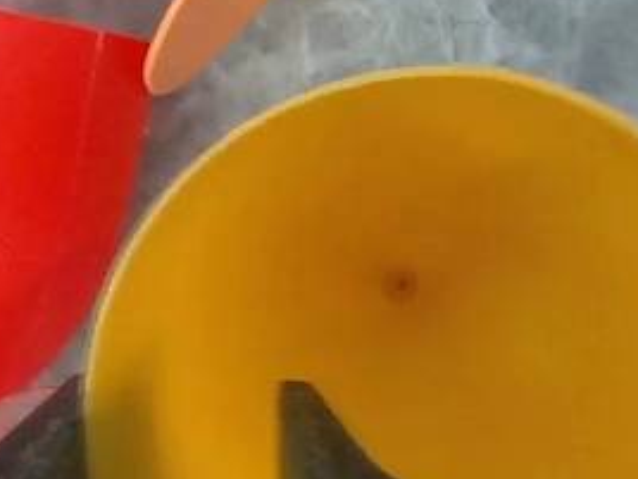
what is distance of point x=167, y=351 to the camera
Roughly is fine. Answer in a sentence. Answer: Along the camera's viewing axis, point x=167, y=351 is 147 mm out.
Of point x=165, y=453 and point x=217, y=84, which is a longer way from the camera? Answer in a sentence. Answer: Measured from the camera, the farther of point x=165, y=453 and point x=217, y=84 is point x=217, y=84.
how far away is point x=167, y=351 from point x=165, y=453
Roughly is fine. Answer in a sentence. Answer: As the crow flies, point x=165, y=453 to point x=167, y=351 is 15 mm.
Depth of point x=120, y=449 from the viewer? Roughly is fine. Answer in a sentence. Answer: The camera sees point x=120, y=449 at a depth of 133 mm.
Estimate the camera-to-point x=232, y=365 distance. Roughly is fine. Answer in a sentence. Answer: From the viewpoint of this photo, point x=232, y=365 is 165 mm away.
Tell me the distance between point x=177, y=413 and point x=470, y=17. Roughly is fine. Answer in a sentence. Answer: A straight line from point x=177, y=413 to point x=470, y=17 would be 168 mm long.
